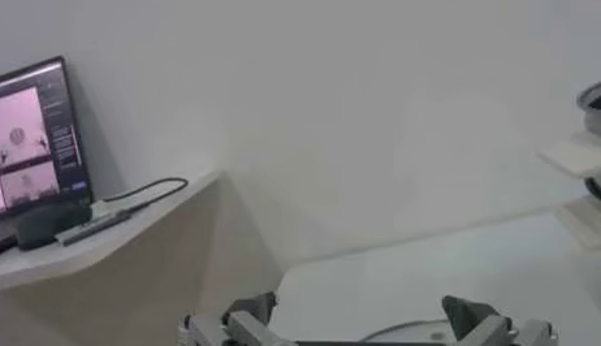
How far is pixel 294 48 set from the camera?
701mm

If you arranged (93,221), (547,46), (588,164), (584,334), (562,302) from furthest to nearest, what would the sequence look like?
1. (547,46)
2. (93,221)
3. (562,302)
4. (584,334)
5. (588,164)

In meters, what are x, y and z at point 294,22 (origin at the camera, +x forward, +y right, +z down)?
(0.693, -0.007, -0.234)

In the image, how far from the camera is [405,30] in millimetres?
650

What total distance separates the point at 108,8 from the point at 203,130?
10.01 inches

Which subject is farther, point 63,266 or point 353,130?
point 353,130

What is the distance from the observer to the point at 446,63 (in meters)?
0.643

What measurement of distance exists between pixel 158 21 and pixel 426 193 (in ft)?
1.730

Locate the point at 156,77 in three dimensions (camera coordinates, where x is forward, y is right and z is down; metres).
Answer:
(0.776, -0.244, -0.162)

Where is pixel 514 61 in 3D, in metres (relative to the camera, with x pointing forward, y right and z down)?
(0.616, 0.317, -0.164)

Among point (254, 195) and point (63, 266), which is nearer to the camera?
point (63, 266)

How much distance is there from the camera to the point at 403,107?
67.2cm

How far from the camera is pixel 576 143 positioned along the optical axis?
1.070ft

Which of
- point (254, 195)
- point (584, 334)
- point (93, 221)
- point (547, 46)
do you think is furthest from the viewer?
point (254, 195)

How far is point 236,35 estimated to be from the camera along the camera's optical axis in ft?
2.372

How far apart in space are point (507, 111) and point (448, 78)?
0.340 ft

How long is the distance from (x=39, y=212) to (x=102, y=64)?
335 millimetres

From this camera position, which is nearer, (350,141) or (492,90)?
(492,90)

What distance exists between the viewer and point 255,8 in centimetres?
70.5

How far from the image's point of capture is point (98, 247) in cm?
46.9

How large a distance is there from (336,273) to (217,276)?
263 millimetres

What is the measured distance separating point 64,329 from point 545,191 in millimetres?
1006

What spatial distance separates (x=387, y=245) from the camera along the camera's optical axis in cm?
72.1
